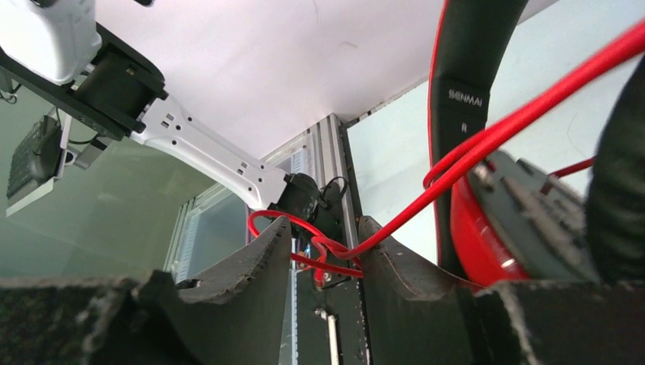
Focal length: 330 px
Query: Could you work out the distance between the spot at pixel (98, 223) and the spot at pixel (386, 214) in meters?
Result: 1.266
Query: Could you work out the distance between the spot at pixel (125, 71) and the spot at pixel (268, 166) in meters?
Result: 0.200
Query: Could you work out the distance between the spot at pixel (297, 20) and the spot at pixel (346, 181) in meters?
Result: 0.315
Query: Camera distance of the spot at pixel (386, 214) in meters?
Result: 0.524
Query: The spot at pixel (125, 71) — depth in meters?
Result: 0.358
